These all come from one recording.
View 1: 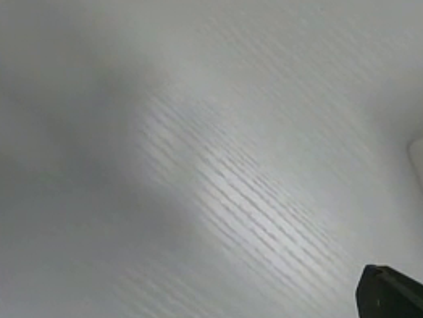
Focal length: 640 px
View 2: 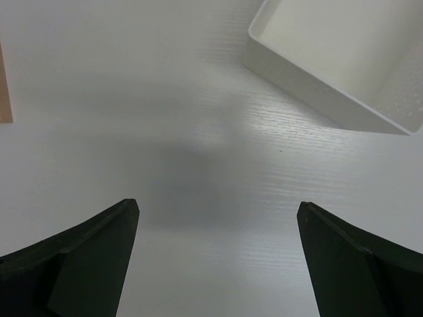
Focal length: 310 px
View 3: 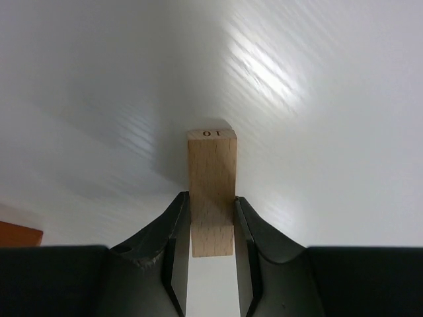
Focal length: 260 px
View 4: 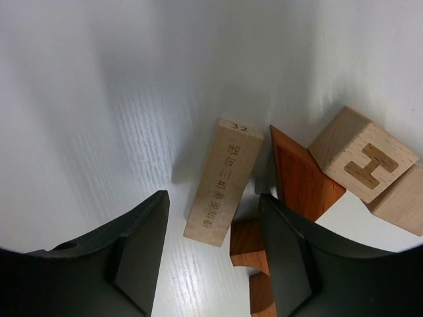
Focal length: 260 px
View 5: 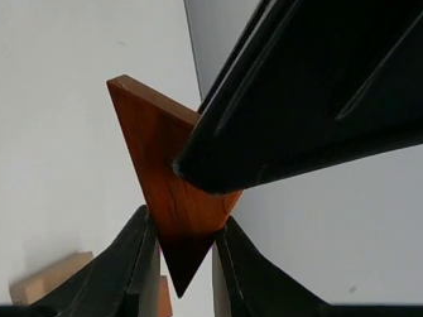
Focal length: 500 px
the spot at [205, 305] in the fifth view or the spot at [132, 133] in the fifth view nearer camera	the spot at [132, 133] in the fifth view
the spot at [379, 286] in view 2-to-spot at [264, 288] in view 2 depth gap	22.9 cm
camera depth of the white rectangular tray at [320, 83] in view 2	18.6 cm
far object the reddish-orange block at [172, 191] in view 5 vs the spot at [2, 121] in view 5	the spot at [2, 121] in view 5
